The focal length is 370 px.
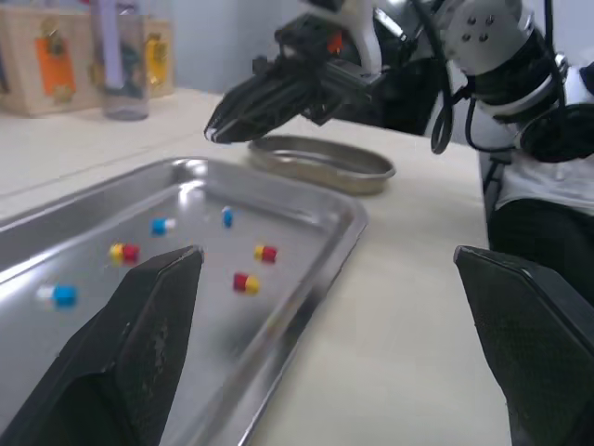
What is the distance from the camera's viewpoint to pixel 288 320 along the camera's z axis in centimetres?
19.0

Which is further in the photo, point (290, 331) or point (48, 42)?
point (48, 42)

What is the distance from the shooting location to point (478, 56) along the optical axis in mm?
272

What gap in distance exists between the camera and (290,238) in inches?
11.76

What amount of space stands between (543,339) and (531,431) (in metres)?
0.019

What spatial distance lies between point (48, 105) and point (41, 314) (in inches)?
17.14

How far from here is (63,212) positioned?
252 mm

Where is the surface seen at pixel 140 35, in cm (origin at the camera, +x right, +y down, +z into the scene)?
(-23.0, -26.7, 51.2)

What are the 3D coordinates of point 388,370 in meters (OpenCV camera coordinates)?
(0.045, 0.077, 0.189)

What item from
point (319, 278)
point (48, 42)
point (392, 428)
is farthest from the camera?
point (48, 42)

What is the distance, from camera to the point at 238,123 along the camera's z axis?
0.219 meters

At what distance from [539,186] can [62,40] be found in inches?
45.45

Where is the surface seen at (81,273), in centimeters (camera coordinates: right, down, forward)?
(-14.0, 3.2, 22.8)

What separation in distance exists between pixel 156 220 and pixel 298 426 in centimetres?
19.9

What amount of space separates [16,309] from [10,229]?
0.057 metres

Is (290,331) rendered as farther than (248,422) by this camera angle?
Yes

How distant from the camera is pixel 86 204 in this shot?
0.268 m

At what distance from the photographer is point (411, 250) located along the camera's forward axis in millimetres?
300

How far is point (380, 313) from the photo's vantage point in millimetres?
227

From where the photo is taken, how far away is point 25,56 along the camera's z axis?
468 mm

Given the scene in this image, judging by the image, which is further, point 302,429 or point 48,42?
point 48,42

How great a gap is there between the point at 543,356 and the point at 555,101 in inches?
11.72

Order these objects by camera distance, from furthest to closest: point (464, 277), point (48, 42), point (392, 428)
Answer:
point (48, 42)
point (392, 428)
point (464, 277)
